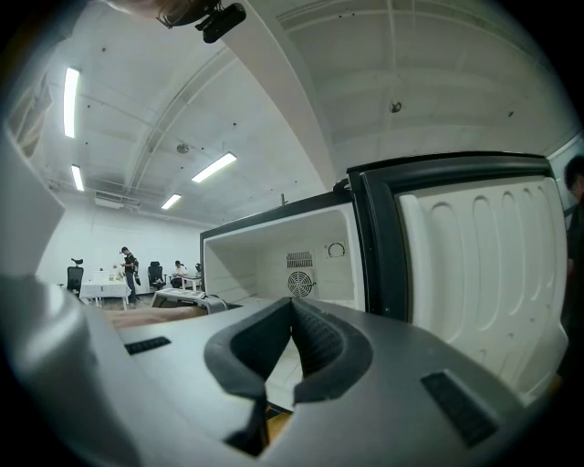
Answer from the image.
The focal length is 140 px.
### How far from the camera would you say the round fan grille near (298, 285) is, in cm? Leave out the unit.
40

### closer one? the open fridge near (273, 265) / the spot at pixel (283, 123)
open fridge near (273, 265)

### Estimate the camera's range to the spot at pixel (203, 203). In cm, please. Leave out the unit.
491

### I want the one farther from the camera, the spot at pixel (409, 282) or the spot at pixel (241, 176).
spot at pixel (241, 176)

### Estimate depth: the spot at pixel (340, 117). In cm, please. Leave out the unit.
212

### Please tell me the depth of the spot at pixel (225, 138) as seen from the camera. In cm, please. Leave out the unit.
238

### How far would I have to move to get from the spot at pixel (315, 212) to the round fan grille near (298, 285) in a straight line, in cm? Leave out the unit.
28

